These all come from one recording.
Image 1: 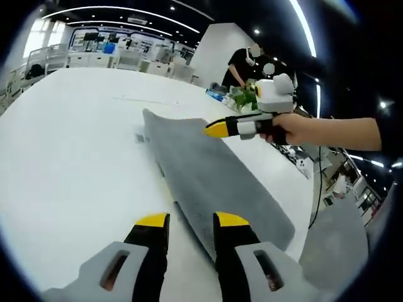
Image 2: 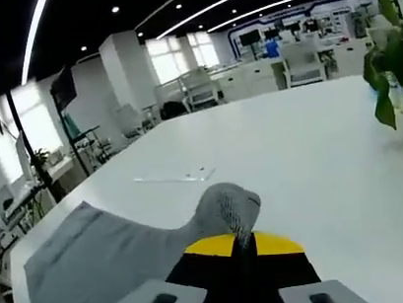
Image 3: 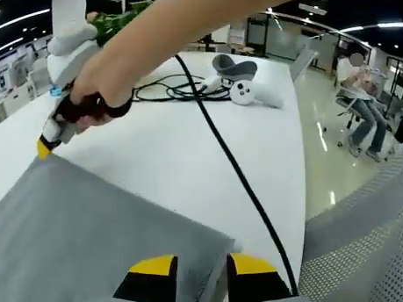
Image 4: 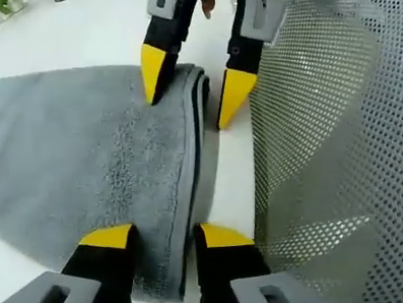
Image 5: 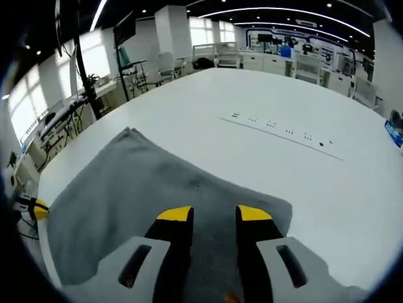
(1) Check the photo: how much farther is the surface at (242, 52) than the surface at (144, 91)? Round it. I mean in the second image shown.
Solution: It's 103 cm farther away.
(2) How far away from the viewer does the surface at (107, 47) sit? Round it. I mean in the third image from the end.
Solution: Maybe 13 cm.
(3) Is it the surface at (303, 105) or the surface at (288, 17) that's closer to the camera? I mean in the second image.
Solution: Should be the surface at (303, 105).
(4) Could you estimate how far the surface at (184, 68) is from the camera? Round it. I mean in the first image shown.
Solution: I'd estimate 245 cm.
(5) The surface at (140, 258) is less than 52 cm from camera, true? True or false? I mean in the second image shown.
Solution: True
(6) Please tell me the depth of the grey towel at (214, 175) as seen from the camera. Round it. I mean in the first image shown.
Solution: The grey towel at (214, 175) sits about 23 cm away.
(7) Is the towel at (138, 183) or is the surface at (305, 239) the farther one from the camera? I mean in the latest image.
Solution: That's the towel at (138, 183).
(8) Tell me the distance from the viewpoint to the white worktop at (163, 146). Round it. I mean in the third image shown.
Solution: Close to 29 cm.
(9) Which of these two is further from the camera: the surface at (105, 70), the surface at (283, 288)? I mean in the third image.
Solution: The surface at (105, 70) is further away.
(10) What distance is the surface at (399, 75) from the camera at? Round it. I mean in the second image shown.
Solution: I'd estimate 18 cm.
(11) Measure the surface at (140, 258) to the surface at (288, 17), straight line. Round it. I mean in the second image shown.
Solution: Roughly 677 cm.
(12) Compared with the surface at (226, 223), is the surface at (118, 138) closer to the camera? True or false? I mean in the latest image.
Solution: False
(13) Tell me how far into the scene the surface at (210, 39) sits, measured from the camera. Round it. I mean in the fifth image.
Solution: 429 cm.
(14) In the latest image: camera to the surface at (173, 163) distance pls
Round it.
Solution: Depth: 22 cm.
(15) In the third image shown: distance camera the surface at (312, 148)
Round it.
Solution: Approximately 186 cm.
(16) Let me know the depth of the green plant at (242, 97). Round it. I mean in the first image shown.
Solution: Roughly 72 cm from the viewpoint.
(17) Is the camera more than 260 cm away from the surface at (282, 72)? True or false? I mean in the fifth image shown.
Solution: False
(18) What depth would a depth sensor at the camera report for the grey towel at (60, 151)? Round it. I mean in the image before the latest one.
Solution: Its depth is about 14 cm.
